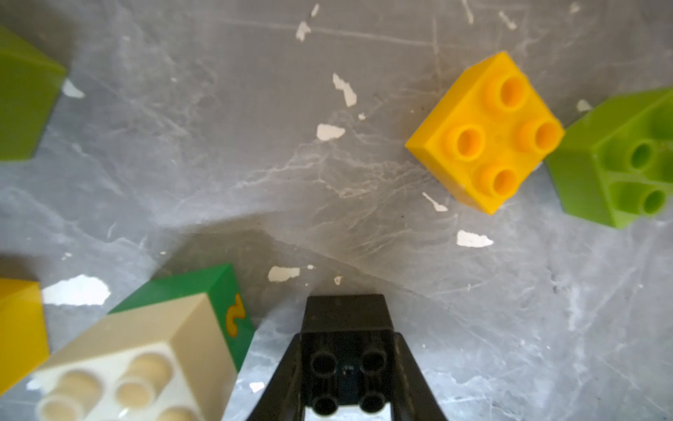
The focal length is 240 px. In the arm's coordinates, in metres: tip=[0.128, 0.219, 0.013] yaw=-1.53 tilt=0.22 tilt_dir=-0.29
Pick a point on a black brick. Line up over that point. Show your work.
Black brick: pixel (346, 313)
Going straight down, the gripper lands at: (346, 345)
Gap right in the picture ≈ 0.000 m
Gap up in the picture ≈ 0.017 m
Picture right, in the arm's axes = (cos(yaw), sin(yaw)) = (cos(-1.53), sin(-1.53)) = (0.041, -0.999)
Picture up, in the arm's axes = (-sin(yaw), cos(yaw)) = (0.999, 0.041)
Move = gap right · picture right + gap up · picture up = 0.000 · (0.041, -0.999) + 0.017 · (0.999, 0.041) = (0.017, 0.001) m
New position = tip + move = (0.128, 0.219) + (0.017, 0.001) = (0.145, 0.220) m
Length of the move = √(0.017² + 0.001²) = 0.017 m
Lined up to begin with (within 0.02 m)? 0.017 < 0.02, so yes
